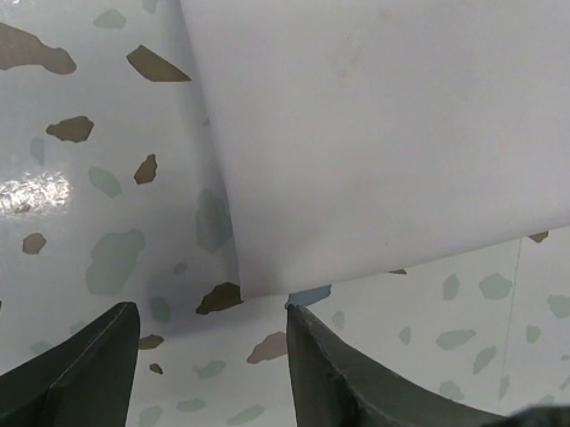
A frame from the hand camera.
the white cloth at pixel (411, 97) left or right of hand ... right
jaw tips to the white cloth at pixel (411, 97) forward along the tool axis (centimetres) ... 5.4
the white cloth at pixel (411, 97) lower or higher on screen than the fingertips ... higher
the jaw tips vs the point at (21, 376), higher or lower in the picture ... higher
